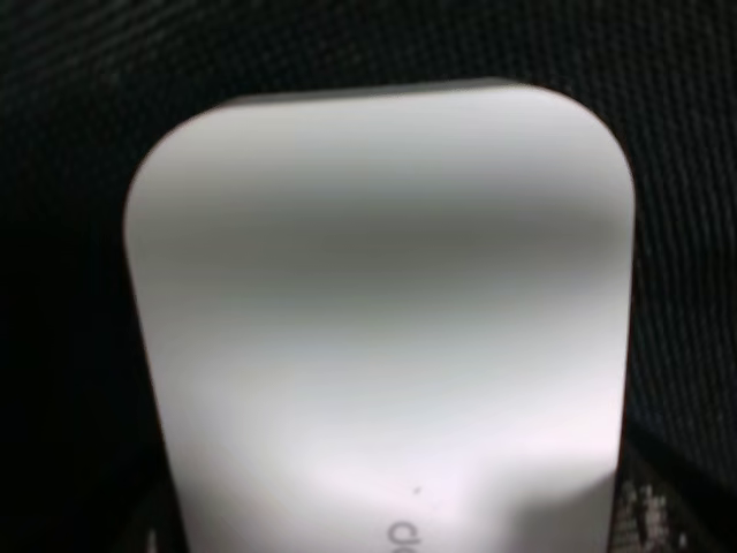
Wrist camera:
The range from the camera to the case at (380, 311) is 87 mm.
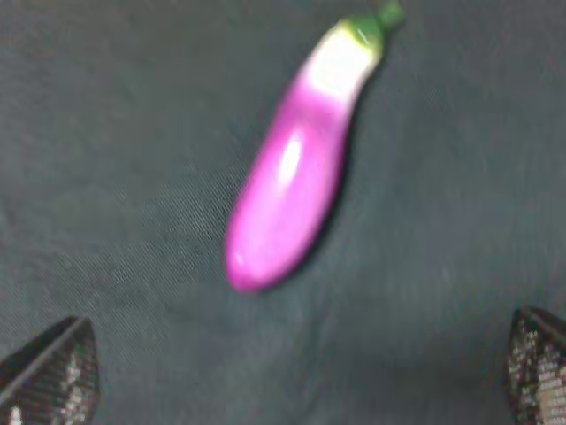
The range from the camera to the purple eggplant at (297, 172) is 322 mm.
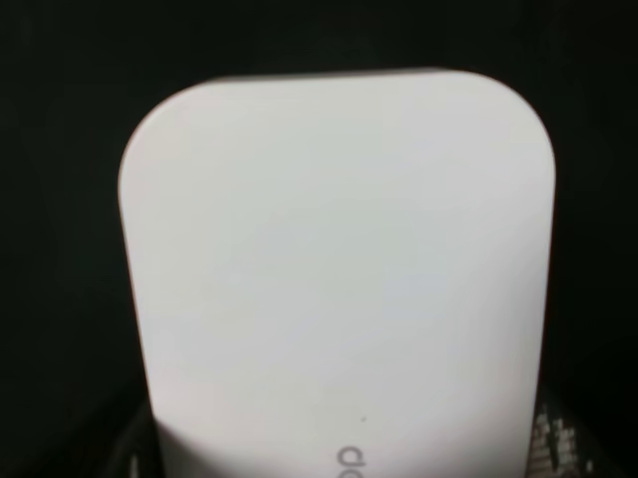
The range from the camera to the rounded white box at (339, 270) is 93 mm.
